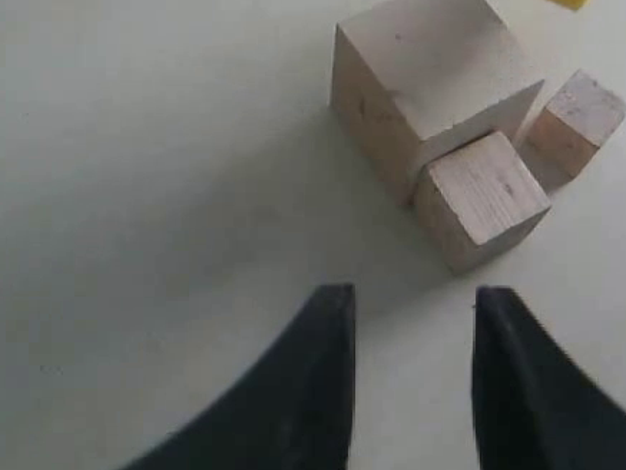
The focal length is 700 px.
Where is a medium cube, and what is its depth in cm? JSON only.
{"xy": [482, 195], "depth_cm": 36.2}
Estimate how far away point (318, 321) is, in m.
0.099
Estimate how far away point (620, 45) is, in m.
0.487
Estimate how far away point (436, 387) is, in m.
0.361
